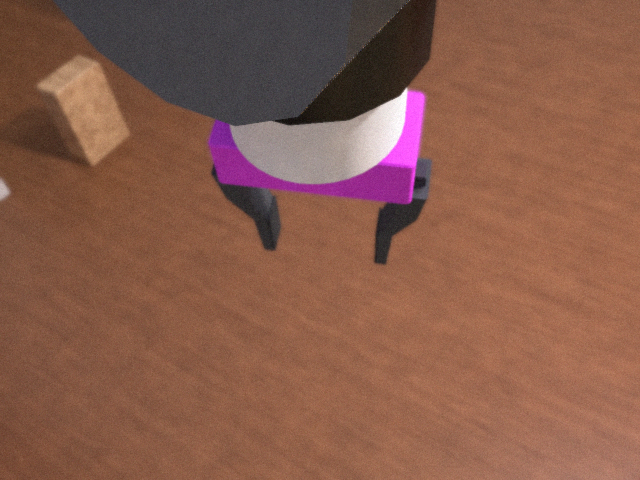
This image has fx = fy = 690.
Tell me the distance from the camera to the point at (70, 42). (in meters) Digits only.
2.77
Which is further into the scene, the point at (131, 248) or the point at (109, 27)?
point at (131, 248)
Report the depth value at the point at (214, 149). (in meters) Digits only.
0.26
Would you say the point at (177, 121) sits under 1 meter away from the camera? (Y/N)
N
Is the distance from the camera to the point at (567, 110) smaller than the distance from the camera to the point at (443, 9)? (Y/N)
Y
